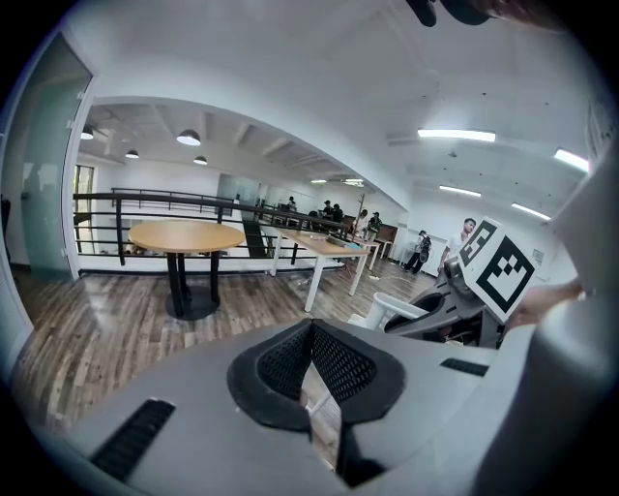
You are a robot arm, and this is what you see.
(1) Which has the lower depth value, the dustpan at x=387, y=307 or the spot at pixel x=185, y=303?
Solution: The dustpan at x=387, y=307.
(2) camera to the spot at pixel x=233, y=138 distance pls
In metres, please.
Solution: 4.57 m.
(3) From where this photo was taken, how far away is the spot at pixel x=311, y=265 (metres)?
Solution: 2.82 m.
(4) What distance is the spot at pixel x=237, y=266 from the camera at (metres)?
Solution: 2.01 m.
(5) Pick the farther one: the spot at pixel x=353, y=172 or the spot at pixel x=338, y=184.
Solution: The spot at pixel x=338, y=184.
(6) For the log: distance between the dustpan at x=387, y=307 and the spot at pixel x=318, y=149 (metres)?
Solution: 2.57 m.
